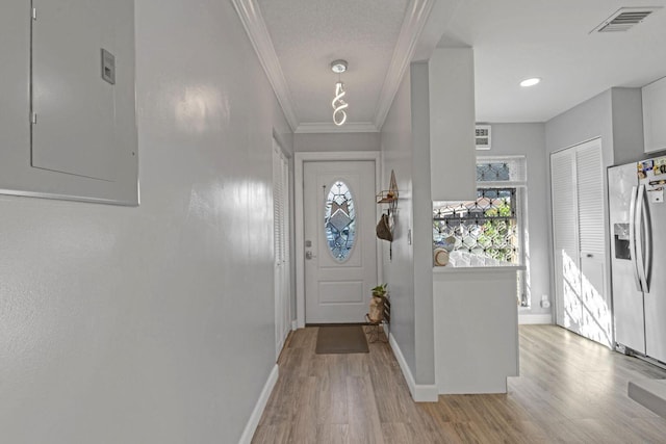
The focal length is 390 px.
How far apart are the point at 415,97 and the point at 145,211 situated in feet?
7.24

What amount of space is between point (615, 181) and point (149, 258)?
419cm

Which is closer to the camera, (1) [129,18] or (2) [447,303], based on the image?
(1) [129,18]

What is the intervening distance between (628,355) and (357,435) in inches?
116

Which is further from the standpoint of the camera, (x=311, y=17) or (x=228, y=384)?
(x=311, y=17)

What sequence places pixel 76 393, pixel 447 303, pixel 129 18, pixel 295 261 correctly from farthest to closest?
pixel 295 261
pixel 447 303
pixel 129 18
pixel 76 393

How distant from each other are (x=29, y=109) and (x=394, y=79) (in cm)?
295

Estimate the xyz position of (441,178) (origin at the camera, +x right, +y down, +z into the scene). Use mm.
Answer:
(790, -317, 2834)

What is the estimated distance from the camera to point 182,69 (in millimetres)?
1355

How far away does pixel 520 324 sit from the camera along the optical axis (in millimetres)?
4801

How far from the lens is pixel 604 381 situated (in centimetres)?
306

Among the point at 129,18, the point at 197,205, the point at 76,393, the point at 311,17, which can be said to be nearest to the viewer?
the point at 76,393

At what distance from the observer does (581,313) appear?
429 cm

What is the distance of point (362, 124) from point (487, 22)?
2.25 meters

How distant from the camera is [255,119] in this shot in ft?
8.49

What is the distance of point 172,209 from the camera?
4.09 feet

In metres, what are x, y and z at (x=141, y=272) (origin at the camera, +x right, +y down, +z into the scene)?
(-0.51, 0.14, 1.03)

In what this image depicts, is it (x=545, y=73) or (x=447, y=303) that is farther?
(x=545, y=73)

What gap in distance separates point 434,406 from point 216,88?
239cm

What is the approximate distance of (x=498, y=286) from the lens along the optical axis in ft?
9.30

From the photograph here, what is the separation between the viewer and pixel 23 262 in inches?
25.3

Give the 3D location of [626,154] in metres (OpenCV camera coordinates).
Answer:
(2.87, -0.66, 3.82)

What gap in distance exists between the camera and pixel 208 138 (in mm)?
1613
